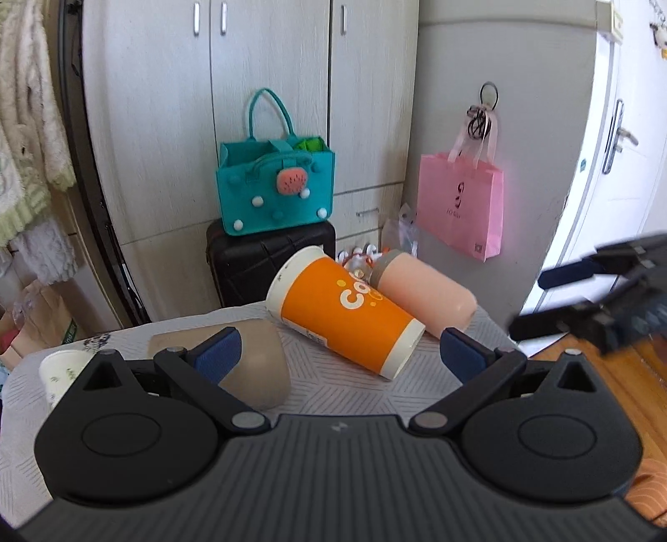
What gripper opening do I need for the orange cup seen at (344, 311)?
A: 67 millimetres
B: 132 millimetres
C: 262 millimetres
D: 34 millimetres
A: 67 millimetres
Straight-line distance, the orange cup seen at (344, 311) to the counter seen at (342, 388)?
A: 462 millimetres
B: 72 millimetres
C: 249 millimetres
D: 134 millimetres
B: 72 millimetres
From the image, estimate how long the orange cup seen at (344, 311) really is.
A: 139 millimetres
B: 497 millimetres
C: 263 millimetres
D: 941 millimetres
A: 139 millimetres
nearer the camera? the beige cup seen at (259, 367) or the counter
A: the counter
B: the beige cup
B: the beige cup
